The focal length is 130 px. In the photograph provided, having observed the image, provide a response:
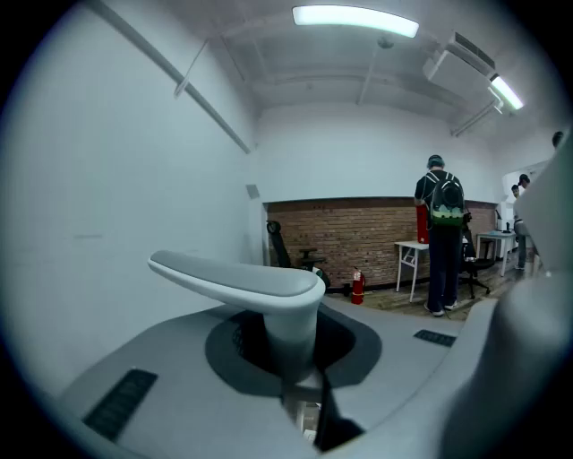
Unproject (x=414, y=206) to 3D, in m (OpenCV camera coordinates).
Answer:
(1.991, -0.345, 1.680)

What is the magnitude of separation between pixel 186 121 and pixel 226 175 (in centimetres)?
64.2

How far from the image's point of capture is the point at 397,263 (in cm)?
174.2

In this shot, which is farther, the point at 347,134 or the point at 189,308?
the point at 347,134

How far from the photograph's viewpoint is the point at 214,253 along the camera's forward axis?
3.646ft

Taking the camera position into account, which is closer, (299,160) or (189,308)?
(189,308)

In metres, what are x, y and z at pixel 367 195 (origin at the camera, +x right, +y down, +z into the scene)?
(1.094, -0.451, 1.696)

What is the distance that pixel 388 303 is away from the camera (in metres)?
1.42

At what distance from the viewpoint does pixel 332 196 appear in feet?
5.81

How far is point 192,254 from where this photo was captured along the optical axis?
2.811 ft

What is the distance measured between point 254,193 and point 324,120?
1.58 metres

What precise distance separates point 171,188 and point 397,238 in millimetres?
2676

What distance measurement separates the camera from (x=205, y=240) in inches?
39.74

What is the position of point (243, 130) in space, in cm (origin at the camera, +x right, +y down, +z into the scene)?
(-58.0, -125.3, 146.3)

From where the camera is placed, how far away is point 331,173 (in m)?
1.76

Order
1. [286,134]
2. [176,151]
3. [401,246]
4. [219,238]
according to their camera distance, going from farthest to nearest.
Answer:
[286,134] > [401,246] > [219,238] > [176,151]

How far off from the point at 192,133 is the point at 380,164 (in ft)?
7.45

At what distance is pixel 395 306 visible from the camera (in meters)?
1.33

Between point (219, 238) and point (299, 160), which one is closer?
point (219, 238)

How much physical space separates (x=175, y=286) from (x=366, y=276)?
227.1 centimetres

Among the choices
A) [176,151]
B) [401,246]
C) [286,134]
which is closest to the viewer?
[176,151]

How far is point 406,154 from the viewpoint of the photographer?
1.56 meters

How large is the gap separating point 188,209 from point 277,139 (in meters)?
1.70
